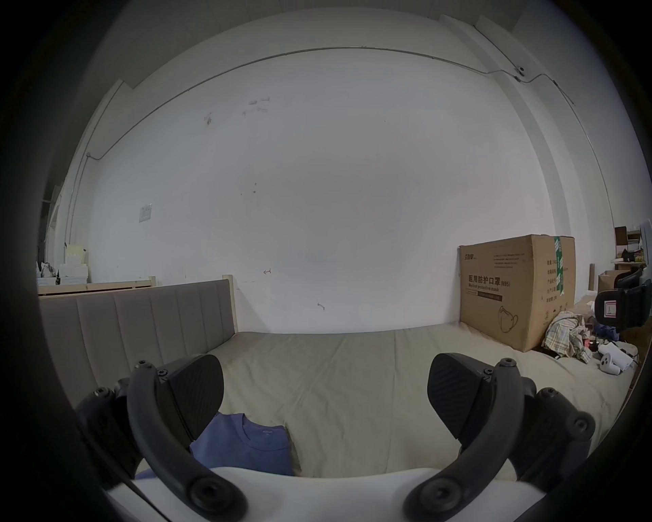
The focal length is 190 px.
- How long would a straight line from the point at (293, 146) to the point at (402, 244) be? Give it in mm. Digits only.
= 996
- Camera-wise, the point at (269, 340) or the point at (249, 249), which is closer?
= point at (269, 340)
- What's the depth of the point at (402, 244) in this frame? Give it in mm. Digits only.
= 1120
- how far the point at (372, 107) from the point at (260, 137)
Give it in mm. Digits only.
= 895
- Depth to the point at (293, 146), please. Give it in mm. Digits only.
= 1192
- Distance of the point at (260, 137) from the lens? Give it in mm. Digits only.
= 1218
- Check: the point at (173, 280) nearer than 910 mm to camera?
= no
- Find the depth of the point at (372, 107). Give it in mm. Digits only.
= 1145
